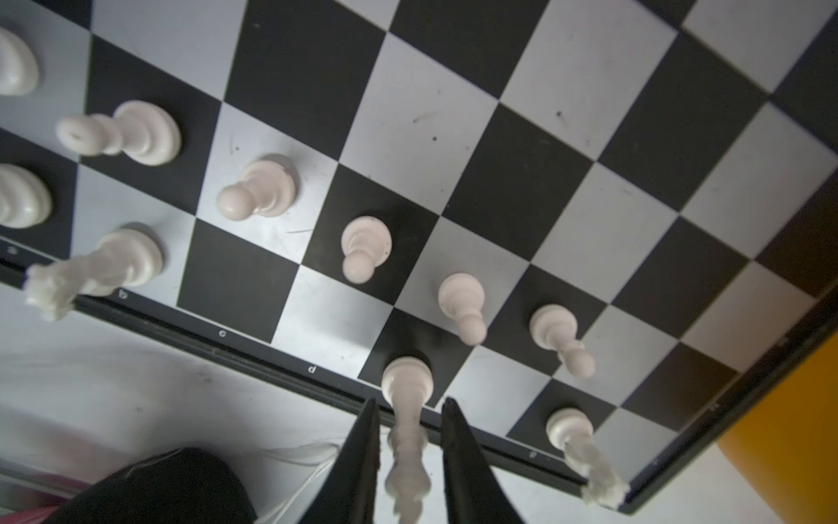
**Question:** Does the white pawn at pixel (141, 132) come after or before the image centre in a left-to-right scan?
a) after
b) before
**Answer:** b

**Question:** From the wrist camera's view, if the gripper slides left, is it moving away from or toward the white pawn?
a) away from
b) toward
**Answer:** b

